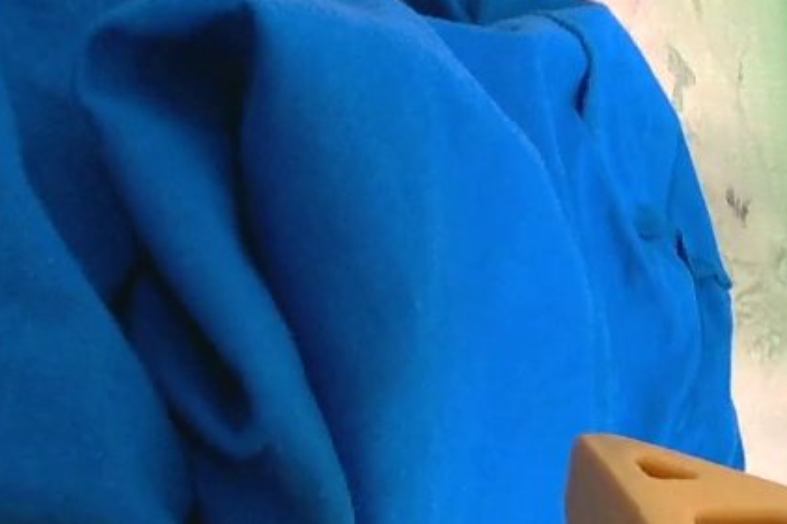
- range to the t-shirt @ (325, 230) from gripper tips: 31 millimetres
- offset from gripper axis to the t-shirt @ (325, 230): left: 5 millimetres; up: 28 millimetres
